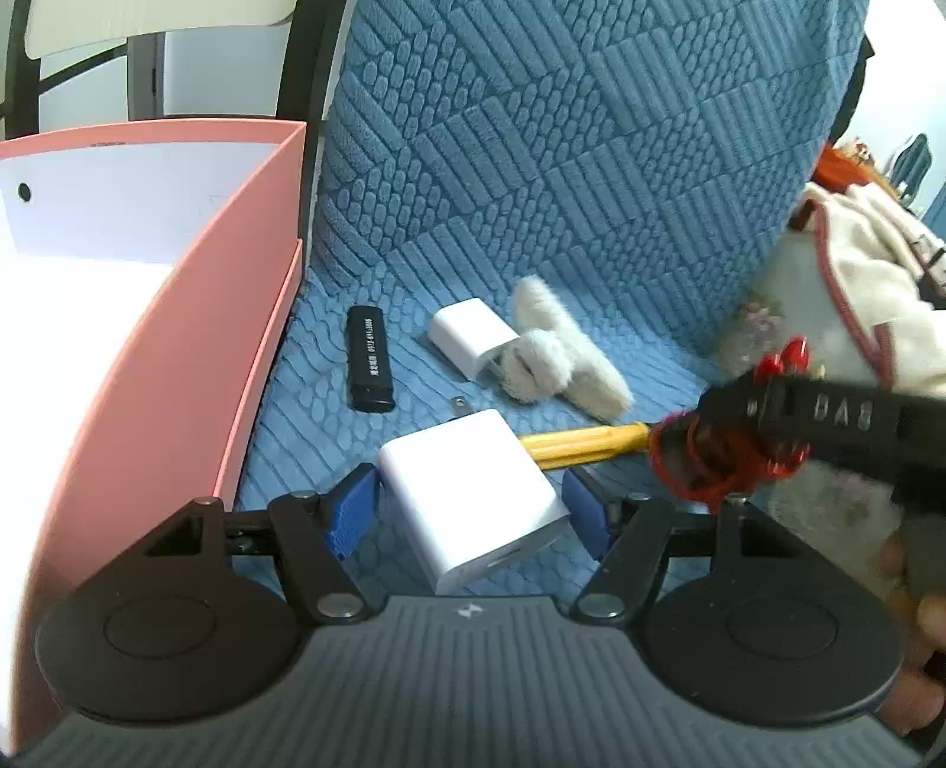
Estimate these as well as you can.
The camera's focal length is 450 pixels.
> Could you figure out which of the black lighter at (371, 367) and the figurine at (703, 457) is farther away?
the black lighter
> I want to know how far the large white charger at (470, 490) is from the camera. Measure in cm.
13.8cm
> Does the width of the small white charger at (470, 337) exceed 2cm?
yes
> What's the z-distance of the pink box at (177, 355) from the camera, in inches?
4.4in
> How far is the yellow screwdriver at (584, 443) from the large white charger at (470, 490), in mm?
127mm
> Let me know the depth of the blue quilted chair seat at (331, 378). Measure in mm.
248mm
